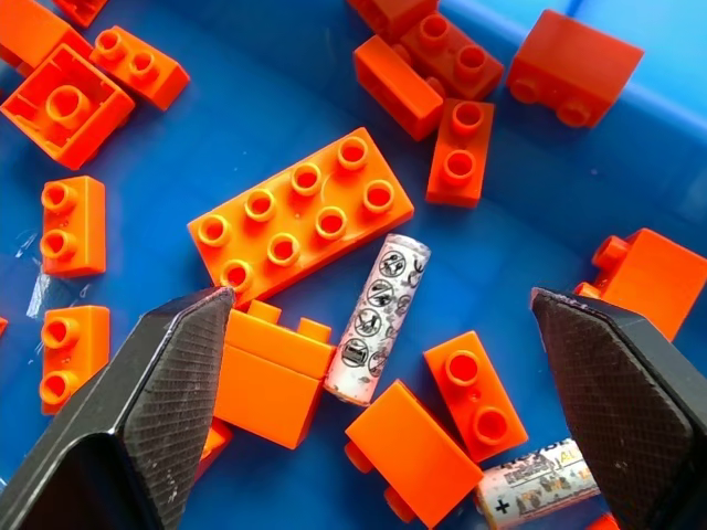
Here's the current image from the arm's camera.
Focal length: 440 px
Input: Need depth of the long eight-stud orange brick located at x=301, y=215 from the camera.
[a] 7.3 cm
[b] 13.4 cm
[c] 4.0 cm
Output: [b]
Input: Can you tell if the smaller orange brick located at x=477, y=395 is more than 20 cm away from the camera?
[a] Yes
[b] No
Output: [b]
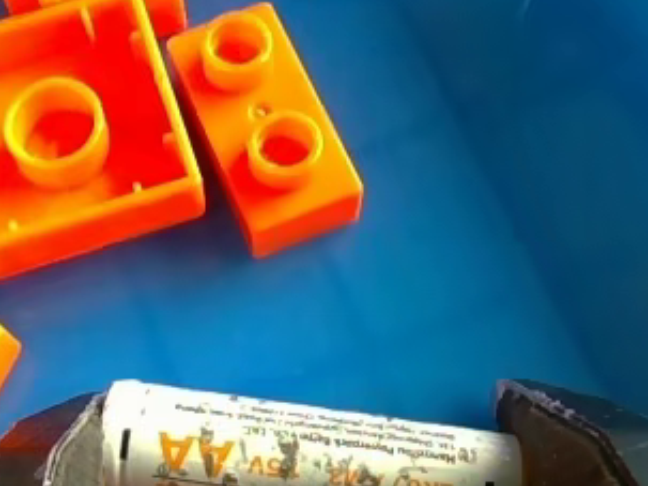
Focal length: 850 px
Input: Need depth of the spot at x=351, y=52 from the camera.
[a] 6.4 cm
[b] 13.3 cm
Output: [b]
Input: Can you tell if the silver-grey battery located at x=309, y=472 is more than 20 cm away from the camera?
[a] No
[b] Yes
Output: [a]
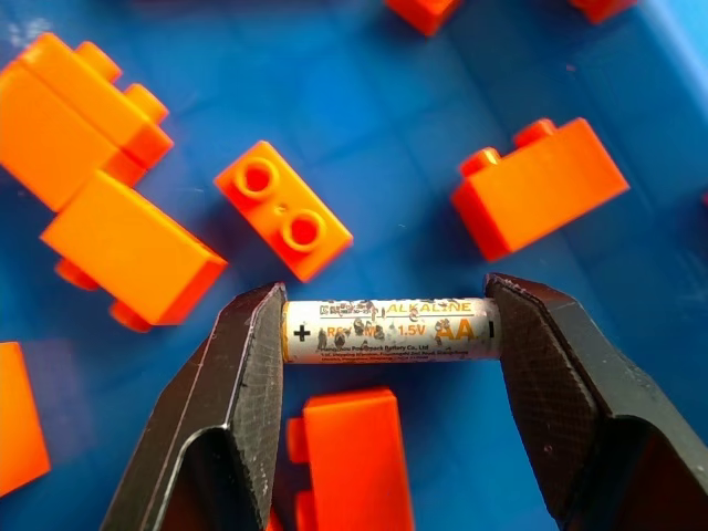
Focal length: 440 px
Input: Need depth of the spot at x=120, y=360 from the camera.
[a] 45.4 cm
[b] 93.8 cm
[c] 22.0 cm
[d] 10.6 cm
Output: [d]
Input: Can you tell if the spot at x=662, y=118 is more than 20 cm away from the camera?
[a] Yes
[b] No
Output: [b]
